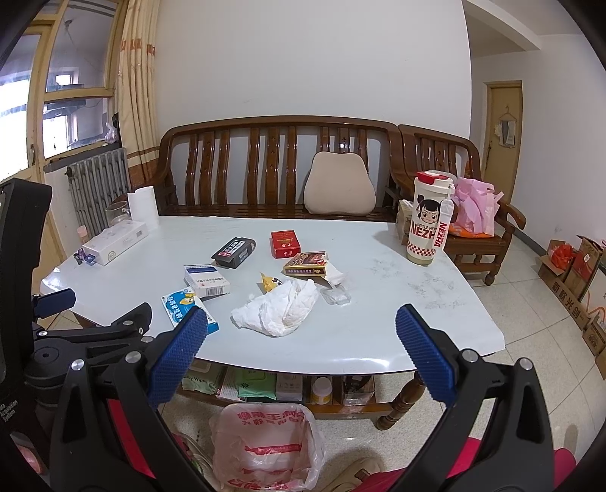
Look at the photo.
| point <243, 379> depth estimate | 20.0 inches |
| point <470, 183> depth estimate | 39.2 inches |
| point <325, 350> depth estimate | 11.5 inches |
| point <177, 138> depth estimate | 55.5 inches |
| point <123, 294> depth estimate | 14.0 inches |
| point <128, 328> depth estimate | 4.0 inches |
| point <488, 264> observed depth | 43.8 inches |
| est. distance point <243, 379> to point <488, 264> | 57.4 inches |
